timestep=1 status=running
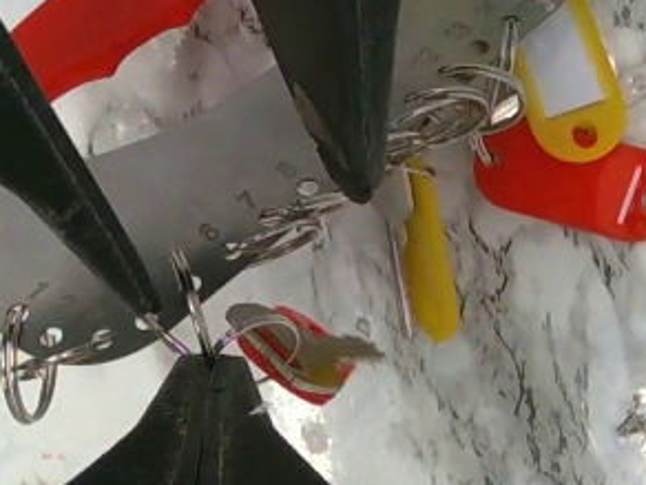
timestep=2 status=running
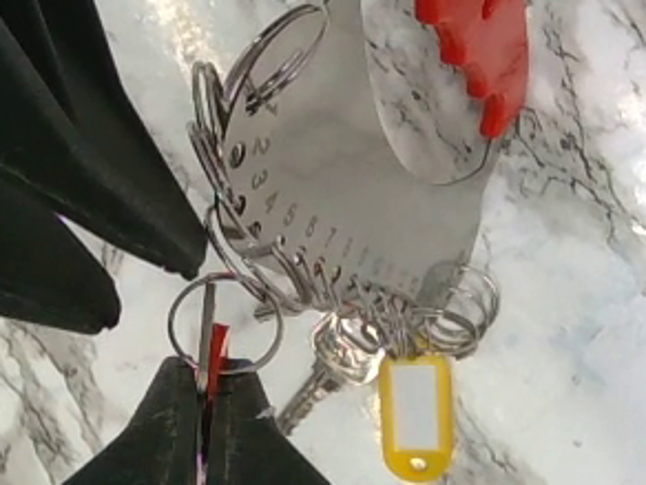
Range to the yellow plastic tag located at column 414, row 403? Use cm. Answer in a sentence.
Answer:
In camera coordinates, the yellow plastic tag located at column 414, row 403 has a depth of 27.8 cm.
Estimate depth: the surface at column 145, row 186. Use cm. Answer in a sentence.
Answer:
Looking through the camera, the surface at column 145, row 186 is about 11.9 cm away.
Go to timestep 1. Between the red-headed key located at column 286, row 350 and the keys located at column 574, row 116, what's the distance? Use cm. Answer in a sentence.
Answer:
The red-headed key located at column 286, row 350 and the keys located at column 574, row 116 are 9.0 cm apart.
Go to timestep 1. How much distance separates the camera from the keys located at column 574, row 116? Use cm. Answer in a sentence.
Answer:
Measured from the camera, the keys located at column 574, row 116 are 20.2 cm away.
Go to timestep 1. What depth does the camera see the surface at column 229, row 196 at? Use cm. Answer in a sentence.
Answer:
From the lens, the surface at column 229, row 196 is about 16.6 cm away.
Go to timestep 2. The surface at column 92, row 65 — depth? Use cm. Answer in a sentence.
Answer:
The camera is separated from the surface at column 92, row 65 by 12.7 cm.
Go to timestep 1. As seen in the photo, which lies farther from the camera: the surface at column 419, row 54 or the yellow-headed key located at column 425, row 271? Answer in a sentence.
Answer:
Of the surface at column 419, row 54 and the yellow-headed key located at column 425, row 271, the one sitting further away is the yellow-headed key located at column 425, row 271.
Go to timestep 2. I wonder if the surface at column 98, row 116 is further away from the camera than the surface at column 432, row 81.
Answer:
no
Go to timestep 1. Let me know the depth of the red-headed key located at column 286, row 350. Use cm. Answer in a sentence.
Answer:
The red-headed key located at column 286, row 350 is at a depth of 15.9 cm.
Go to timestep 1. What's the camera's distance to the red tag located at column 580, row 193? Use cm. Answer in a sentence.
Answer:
The camera sees the red tag located at column 580, row 193 at a depth of 20.6 cm.
